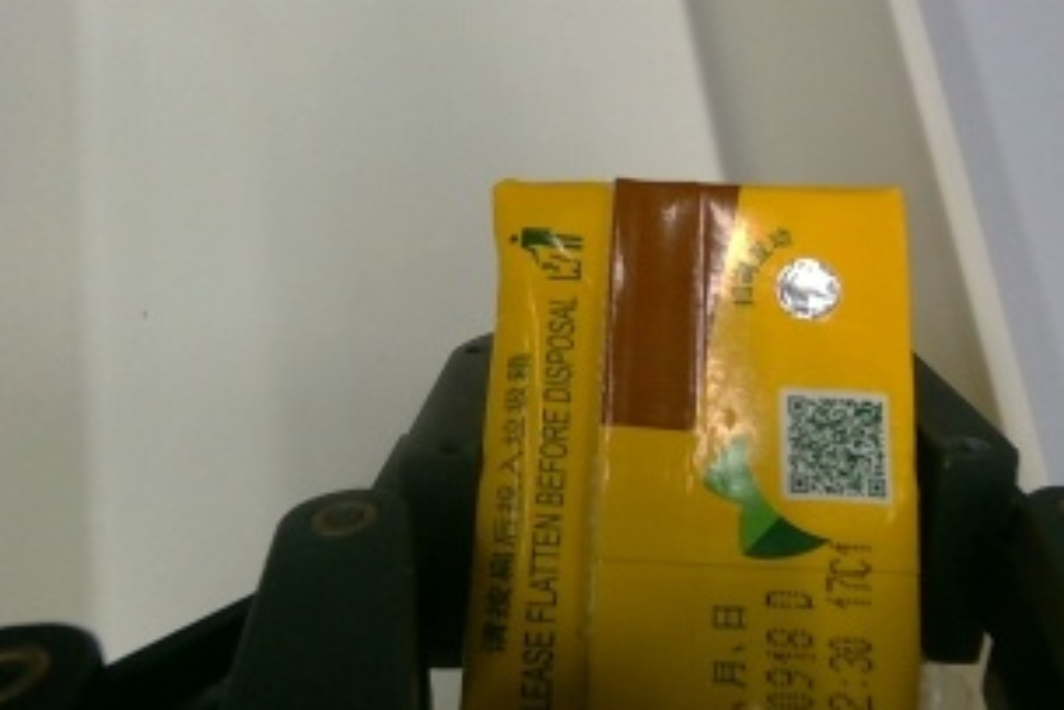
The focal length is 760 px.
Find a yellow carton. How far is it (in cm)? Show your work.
Location: (712, 659)
Opposite edges: (485, 481), (915, 493)
Span in the image = √((915 - 485)² + (493 - 481)²) = 430 px
Actual span ≈ 4.2 cm
Distance = focal length · actual span / span in the image = 760 · 4.2 / 430 = 7.4 cm
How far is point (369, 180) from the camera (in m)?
0.203
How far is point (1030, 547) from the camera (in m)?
0.070
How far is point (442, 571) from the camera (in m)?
0.077
